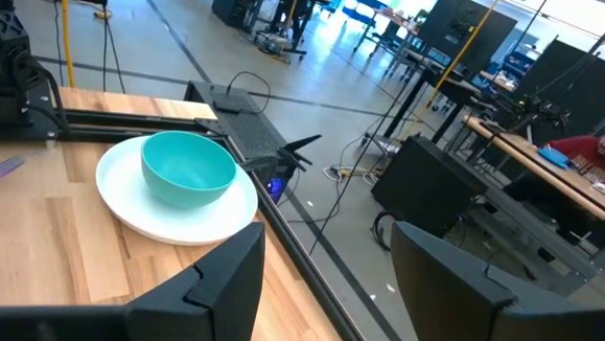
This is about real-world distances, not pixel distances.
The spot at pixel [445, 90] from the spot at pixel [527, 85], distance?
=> 4.8 feet
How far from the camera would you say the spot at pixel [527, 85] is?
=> 11.8 feet
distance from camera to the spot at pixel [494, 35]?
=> 8.7 feet
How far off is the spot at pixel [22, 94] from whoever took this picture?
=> 1.6 feet
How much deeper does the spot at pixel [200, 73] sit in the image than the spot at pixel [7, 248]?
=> 9.4 feet
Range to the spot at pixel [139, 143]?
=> 2.0 feet
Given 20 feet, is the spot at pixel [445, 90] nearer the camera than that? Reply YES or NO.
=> YES
